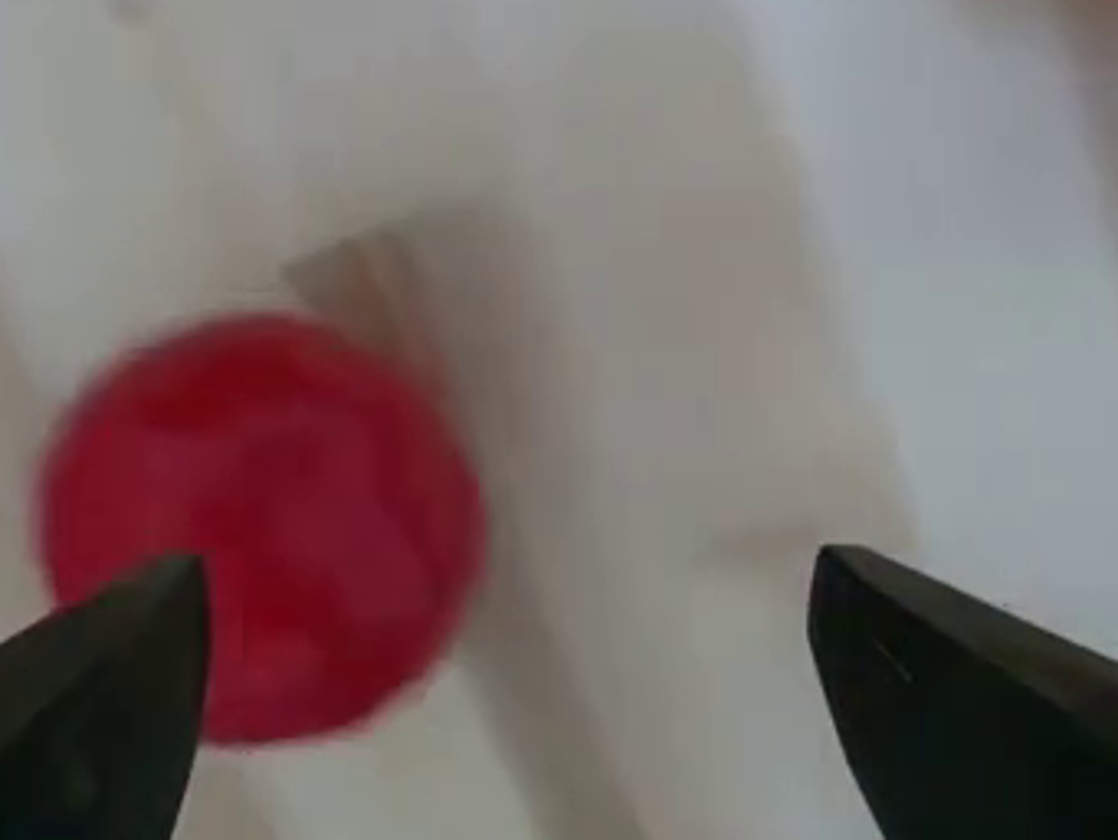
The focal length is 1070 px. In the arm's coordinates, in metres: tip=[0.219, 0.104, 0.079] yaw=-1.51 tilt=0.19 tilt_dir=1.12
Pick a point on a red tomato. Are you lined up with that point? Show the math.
Red tomato: pixel (257, 454)
Spot straight below the gripper: (556, 393)
Error right in the picture: about -0.040 m
Error up in the picture: about 0.001 m
Picture right, in the arm's axes = (cos(yaw), sin(yaw)) = (cos(-1.51), sin(-1.51)) = (0.061, -0.998)
Picture up, in the arm's axes = (-sin(yaw), cos(yaw)) = (0.998, 0.061)
Move = error right * picture right + error up * picture up = -0.040 * (0.061, -0.998) + 0.001 * (0.998, 0.061) = (-0.001, 0.040) m
Target = tip + move = (0.219, 0.104) + (-0.001, 0.040) = (0.218, 0.144) m
Length of the move = sqrt((-0.001)^2 + 0.040^2) = 0.040 m
Lined up (within 0.02 m)? 0.040 >= 0.02, so no
